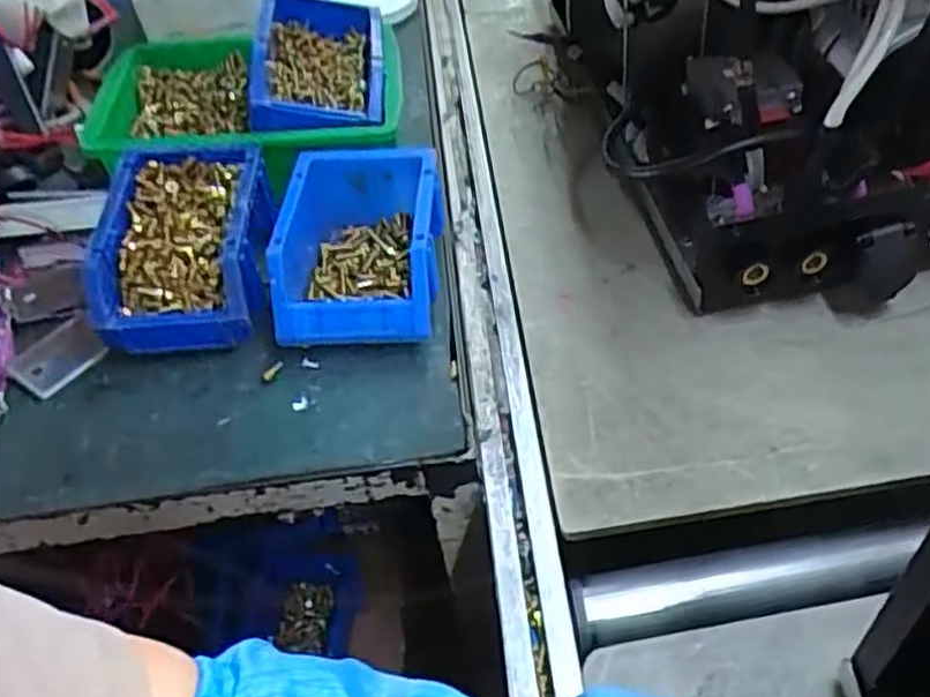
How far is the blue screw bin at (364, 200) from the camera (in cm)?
59.9
